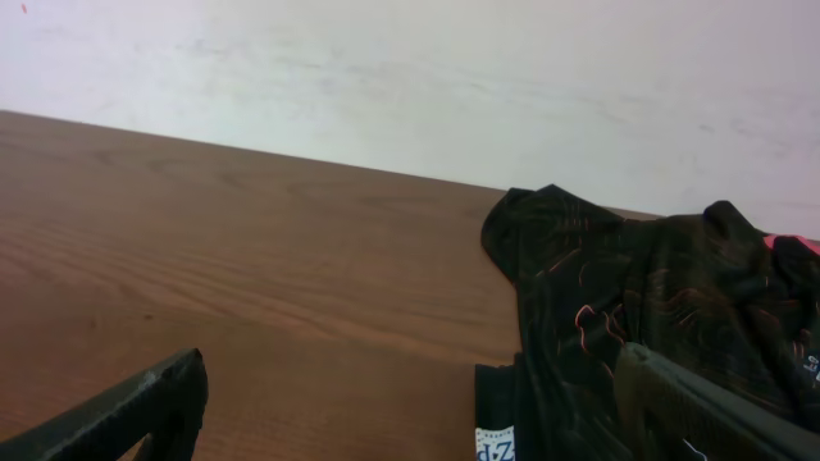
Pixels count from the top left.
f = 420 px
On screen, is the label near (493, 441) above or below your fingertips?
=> below
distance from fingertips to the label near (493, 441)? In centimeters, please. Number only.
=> 20.9
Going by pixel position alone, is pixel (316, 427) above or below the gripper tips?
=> below
